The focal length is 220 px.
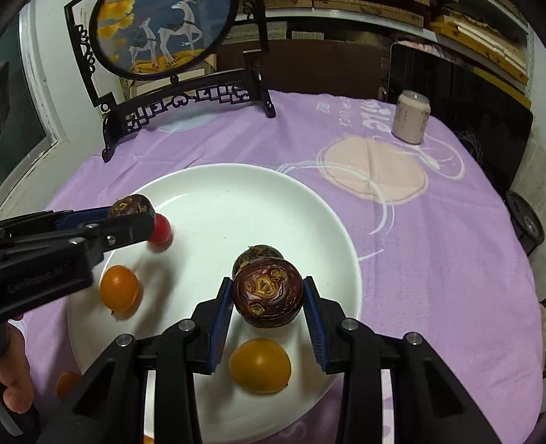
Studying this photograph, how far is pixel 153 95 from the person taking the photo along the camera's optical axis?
1.200 feet

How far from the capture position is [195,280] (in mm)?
175

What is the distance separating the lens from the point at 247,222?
21.1 cm

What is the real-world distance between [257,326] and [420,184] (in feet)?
0.88

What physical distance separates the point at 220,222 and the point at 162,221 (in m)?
0.06

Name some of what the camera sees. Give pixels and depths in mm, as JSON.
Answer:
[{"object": "yellow-orange fruit", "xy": [260, 365], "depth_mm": 101}]

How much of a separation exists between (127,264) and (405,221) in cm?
29.4

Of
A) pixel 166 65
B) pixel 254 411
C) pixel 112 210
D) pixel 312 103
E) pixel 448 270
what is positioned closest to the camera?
pixel 254 411

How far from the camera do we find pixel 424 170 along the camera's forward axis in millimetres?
265

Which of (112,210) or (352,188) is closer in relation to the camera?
(112,210)

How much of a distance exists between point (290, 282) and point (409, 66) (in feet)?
10.21

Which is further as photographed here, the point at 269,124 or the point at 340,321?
the point at 269,124

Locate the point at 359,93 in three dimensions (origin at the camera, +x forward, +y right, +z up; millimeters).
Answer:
(873, 417, 619)

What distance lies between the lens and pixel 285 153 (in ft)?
1.00

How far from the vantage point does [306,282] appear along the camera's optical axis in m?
0.11

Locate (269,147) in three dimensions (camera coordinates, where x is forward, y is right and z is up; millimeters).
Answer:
(319, -6, 111)

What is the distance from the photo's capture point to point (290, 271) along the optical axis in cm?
11.6

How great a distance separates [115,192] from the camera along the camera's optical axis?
27.4 cm
